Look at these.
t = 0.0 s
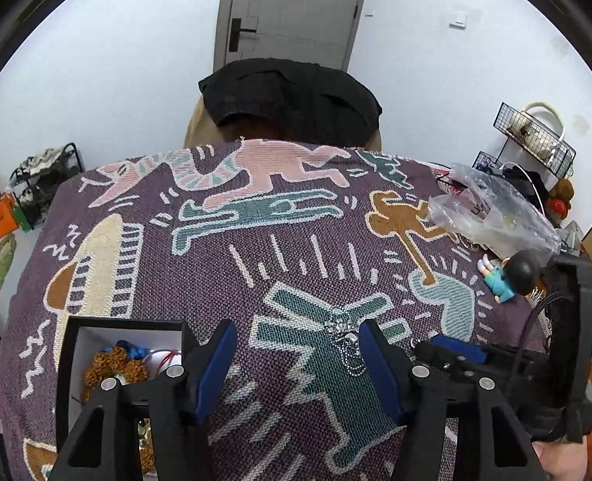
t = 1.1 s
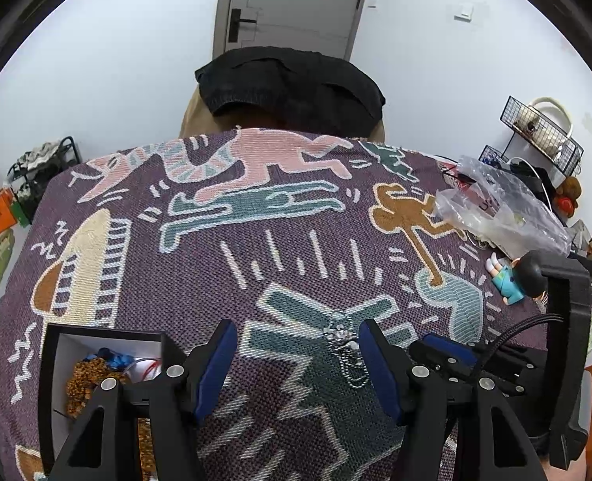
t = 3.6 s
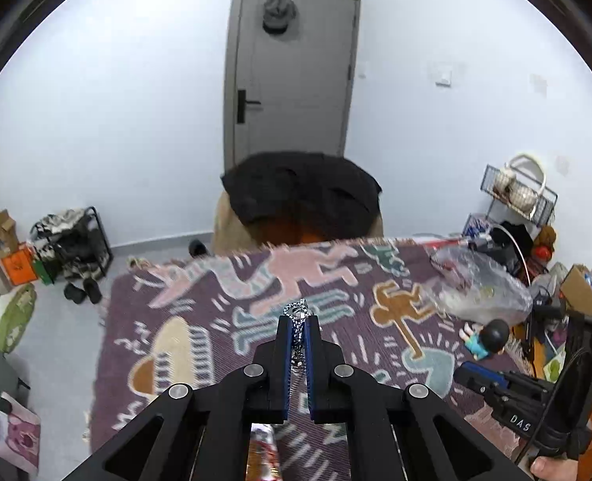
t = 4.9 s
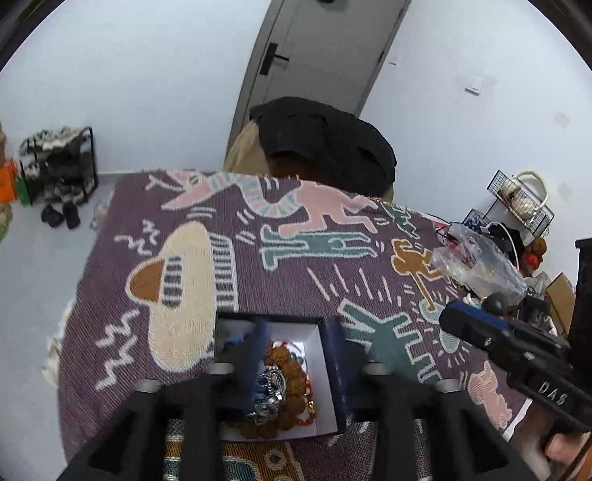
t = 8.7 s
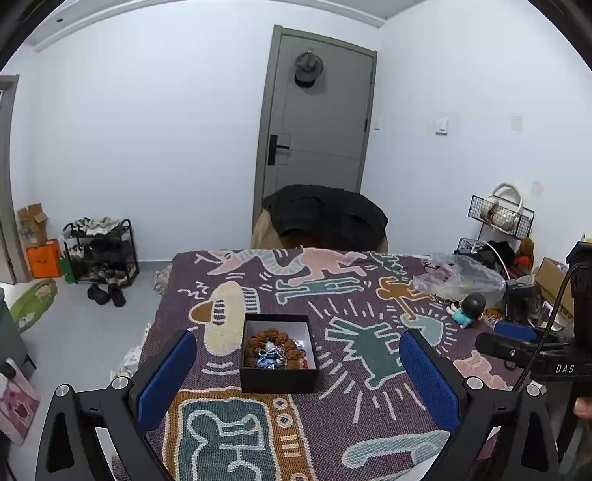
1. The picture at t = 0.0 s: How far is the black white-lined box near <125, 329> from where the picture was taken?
5.2 inches.
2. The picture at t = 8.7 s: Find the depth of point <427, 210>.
49.7 inches.
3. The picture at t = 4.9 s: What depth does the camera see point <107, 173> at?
53.5 inches.
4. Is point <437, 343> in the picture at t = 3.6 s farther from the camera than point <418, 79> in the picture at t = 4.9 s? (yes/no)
No.
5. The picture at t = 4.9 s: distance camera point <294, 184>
19.4 inches.
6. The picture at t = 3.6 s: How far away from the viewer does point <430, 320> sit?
16.5 inches.
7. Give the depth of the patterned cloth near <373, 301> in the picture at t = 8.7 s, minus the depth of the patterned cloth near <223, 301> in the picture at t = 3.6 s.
4.4 inches.
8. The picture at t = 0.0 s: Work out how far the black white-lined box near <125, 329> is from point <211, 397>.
4.3 inches.
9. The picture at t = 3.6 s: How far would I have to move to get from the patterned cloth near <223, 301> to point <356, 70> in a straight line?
68.9 inches.
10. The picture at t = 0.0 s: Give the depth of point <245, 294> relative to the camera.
8.8 inches.
